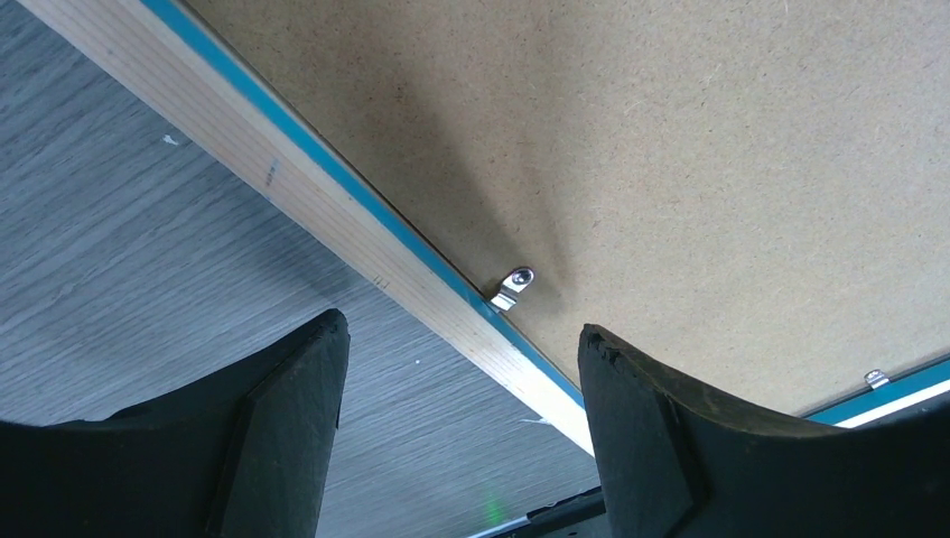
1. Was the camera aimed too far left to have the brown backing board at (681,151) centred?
yes
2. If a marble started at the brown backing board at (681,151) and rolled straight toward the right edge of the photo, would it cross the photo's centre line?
no
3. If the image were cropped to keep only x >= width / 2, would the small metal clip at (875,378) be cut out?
no
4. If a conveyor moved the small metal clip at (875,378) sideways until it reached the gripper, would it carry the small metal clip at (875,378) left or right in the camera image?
left
